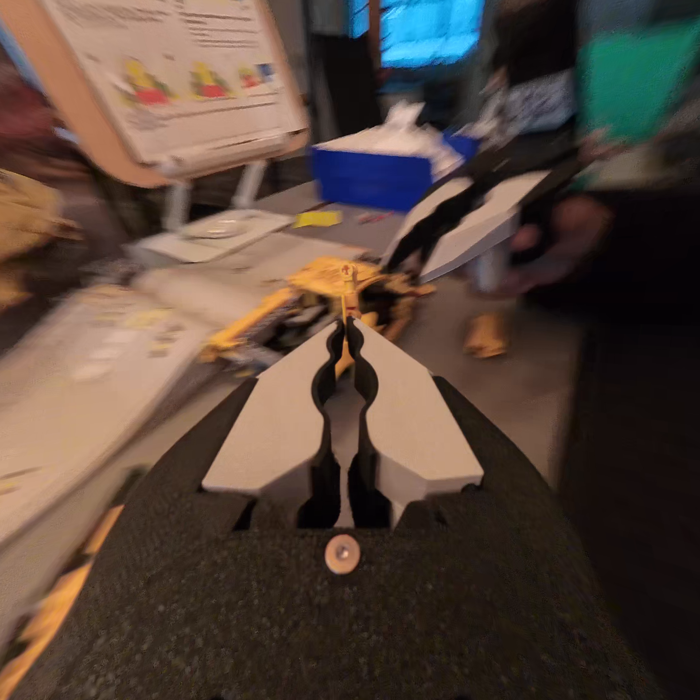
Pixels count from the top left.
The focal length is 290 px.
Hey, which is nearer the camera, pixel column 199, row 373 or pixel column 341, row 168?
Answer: It looks like pixel column 199, row 373 is nearer.
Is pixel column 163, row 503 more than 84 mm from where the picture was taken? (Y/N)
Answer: N.
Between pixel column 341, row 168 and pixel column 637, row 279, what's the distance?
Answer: Roughly 521 mm.
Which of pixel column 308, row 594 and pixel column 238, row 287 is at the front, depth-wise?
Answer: Looks like pixel column 308, row 594.
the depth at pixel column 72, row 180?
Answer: Close to 326 mm.
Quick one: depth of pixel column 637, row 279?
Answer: Close to 269 mm.
